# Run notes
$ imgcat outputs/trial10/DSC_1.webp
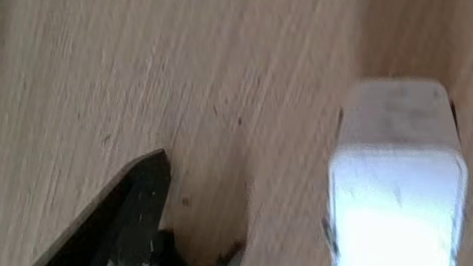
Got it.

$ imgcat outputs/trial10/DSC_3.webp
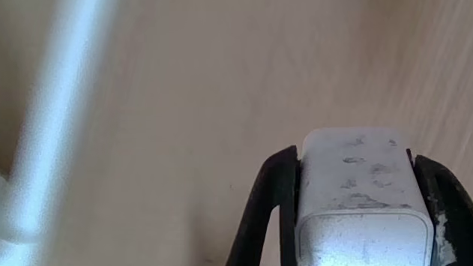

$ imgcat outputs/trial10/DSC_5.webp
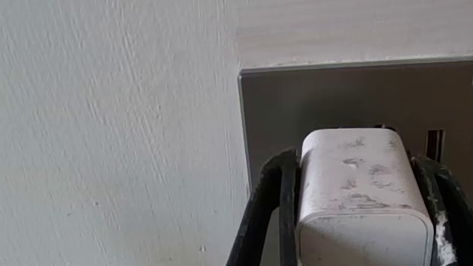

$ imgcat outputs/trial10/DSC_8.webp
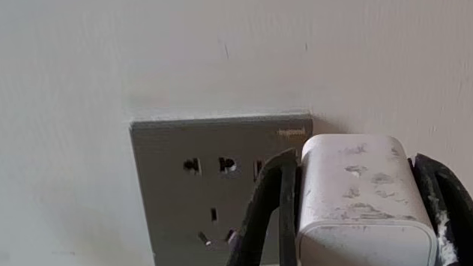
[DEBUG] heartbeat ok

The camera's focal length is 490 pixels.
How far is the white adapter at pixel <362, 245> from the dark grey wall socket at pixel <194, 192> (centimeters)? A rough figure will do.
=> 17 cm
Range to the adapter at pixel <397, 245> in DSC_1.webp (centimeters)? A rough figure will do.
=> 10 cm
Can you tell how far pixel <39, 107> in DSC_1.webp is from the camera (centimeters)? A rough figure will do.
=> 20 cm
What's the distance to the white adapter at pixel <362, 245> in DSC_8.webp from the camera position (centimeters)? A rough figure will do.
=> 9 cm
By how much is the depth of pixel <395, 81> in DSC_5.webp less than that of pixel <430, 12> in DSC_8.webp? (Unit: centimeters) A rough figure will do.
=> 8 cm
